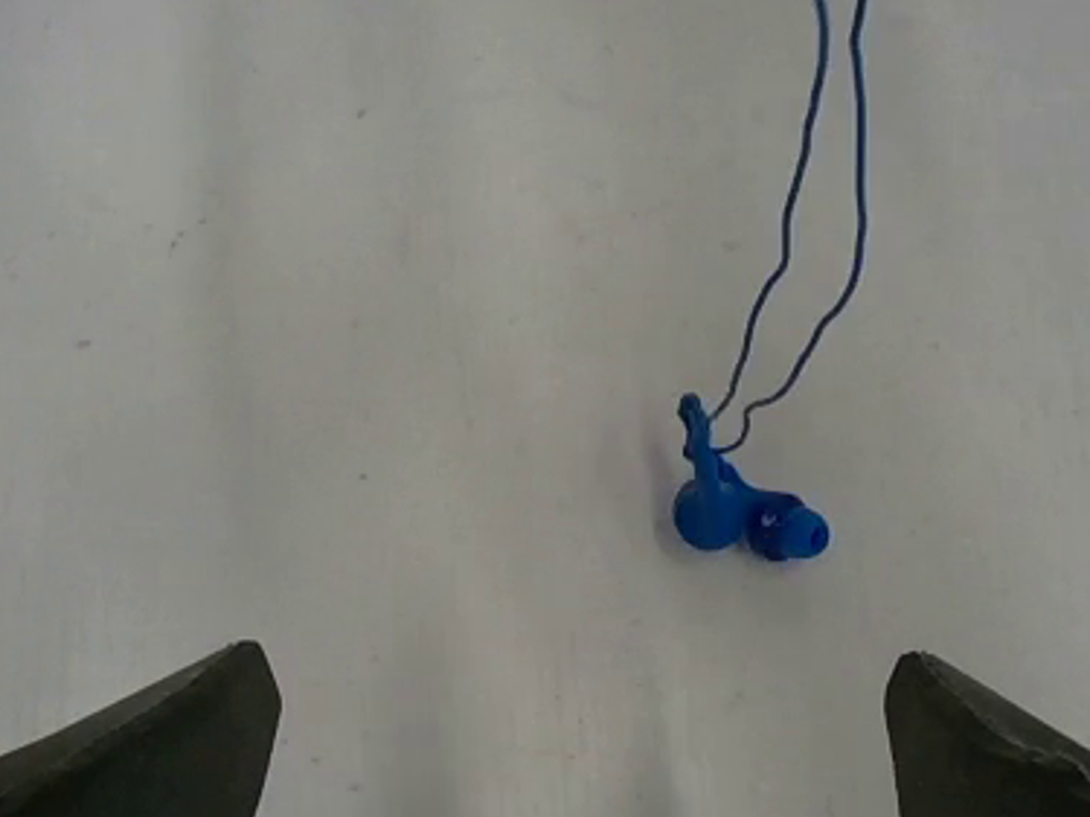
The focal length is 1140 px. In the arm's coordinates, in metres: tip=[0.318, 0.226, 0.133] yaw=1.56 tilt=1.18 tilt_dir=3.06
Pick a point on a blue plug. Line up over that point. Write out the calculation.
Blue plug: at (725, 510)
Going straight down, the gripper lands at: (508, 769)
Offset right in the picture ≈ 0.047 m
Offset up in the picture ≈ 0.060 m
Picture right, in the arm's axes = (cos(yaw), sin(yaw)) = (cos(1.56), sin(1.56)) = (0.011, 1.000)
Picture up, in the arm's axes = (-sin(yaw), cos(yaw)) = (-1.000, 0.011)
Move = offset right × picture right + offset up × picture up = 0.047 × (0.011, 1.000) + 0.060 × (-1.000, 0.011) = (-0.059, 0.048) m
New position = tip + move = (0.318, 0.226) + (-0.059, 0.048) = (0.259, 0.274) m
Distance to move = √((-0.059)² + 0.048²) = 0.076 m
Lined up before moving (within 0.02 m)? 0.076 ≥ 0.02, so no
